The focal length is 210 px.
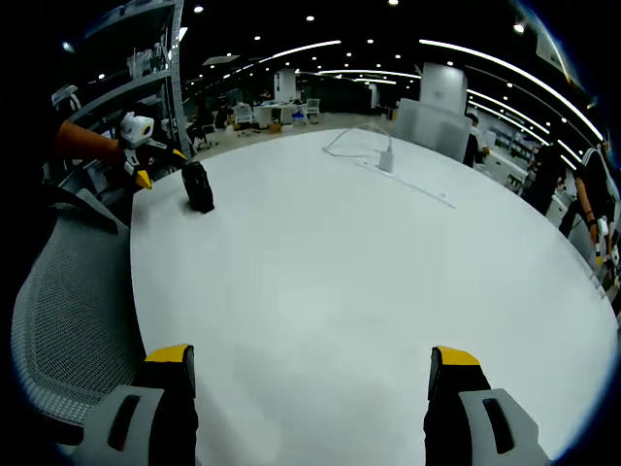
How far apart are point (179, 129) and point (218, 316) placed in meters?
1.157

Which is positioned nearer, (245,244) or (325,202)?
(245,244)

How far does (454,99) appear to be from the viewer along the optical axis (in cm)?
284.6

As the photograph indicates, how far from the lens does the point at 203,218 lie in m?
0.329

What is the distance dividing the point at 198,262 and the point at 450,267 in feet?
1.172

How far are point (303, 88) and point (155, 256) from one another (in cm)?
596.8

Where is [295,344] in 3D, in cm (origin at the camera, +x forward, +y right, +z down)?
(17.9, -1.6, 9.2)

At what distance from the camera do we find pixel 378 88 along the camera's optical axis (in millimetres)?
4309

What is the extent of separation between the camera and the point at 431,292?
21.9 cm

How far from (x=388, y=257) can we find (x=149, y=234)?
0.417 m

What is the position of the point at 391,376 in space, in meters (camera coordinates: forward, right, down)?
(0.152, 0.072, 0.119)

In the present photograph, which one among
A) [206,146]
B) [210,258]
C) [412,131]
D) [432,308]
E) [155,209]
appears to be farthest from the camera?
[206,146]

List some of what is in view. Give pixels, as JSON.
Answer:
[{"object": "grey mesh chair", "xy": [68, 320]}]

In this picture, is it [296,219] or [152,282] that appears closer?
[152,282]

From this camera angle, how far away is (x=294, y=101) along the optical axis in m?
4.277

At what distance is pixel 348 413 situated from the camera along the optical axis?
12.9 cm

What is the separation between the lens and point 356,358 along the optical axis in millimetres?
168

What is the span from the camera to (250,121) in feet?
13.055
